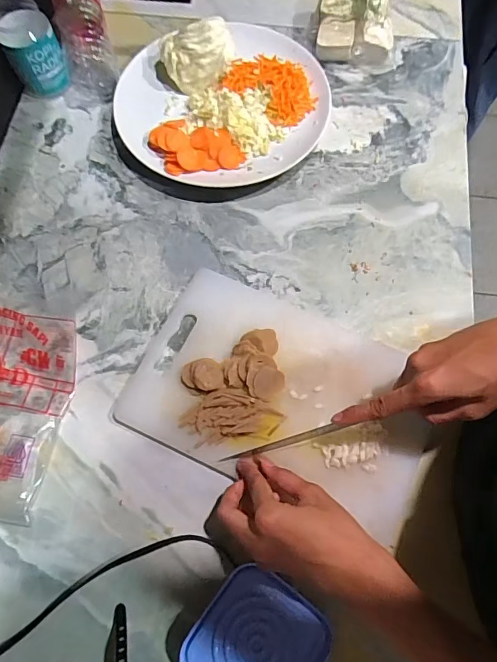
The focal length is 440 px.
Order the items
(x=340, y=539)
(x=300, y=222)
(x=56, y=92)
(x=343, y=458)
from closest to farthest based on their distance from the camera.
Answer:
(x=340, y=539)
(x=343, y=458)
(x=300, y=222)
(x=56, y=92)

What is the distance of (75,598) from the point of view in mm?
385

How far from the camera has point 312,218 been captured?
0.54 meters

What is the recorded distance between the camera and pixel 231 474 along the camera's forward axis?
42.0 cm

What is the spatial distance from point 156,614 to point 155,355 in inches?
9.69

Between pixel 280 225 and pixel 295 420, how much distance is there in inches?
9.32

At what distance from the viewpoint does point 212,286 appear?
501mm

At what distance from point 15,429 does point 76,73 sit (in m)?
0.45

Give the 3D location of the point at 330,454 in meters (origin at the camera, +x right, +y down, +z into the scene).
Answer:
(0.080, 0.119, 0.417)

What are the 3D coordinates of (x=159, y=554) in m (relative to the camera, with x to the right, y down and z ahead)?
(-0.083, 0.207, 0.399)

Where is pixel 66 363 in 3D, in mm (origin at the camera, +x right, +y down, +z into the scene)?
(-193, 35, 471)

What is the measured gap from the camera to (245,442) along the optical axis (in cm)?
42.7

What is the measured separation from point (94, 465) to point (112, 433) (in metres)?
0.03

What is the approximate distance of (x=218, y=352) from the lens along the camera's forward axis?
467 mm

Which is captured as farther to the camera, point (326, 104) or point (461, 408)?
point (326, 104)

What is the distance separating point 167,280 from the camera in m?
0.51

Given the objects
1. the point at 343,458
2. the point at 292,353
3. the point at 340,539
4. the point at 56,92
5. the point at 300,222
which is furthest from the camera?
the point at 56,92

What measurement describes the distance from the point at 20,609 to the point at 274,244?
445 millimetres

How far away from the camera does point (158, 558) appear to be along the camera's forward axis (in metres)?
0.40

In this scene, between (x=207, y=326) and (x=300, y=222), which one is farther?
(x=300, y=222)

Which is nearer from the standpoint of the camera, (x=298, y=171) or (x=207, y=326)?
(x=207, y=326)

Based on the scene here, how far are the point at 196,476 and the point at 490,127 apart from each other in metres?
1.72

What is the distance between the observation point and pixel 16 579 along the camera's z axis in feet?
1.29
